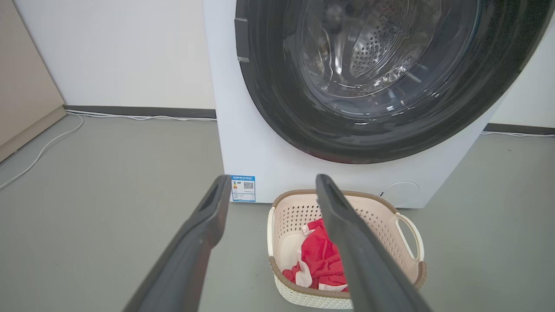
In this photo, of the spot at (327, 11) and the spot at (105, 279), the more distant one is the spot at (105, 279).
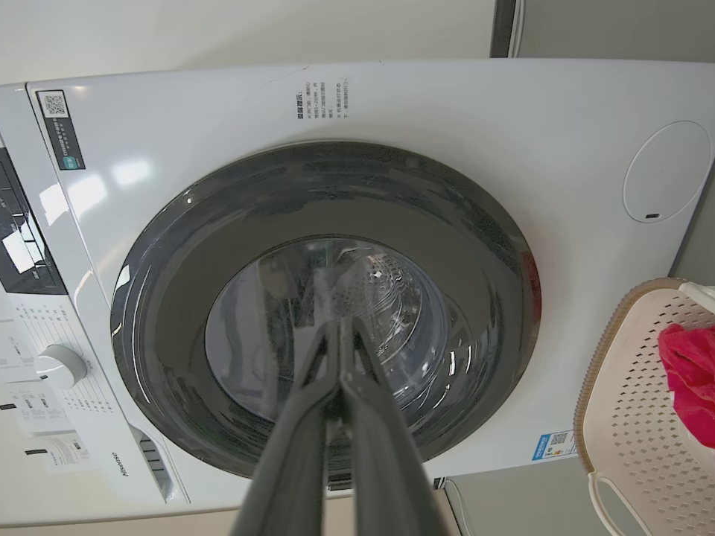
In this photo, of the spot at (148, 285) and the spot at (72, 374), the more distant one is the spot at (72, 374).
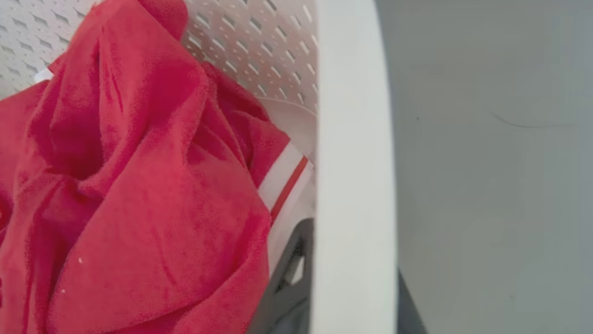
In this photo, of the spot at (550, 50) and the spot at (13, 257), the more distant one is the spot at (550, 50).
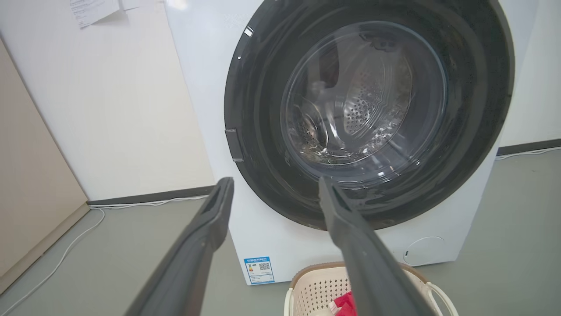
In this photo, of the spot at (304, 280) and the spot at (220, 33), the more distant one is the spot at (304, 280).
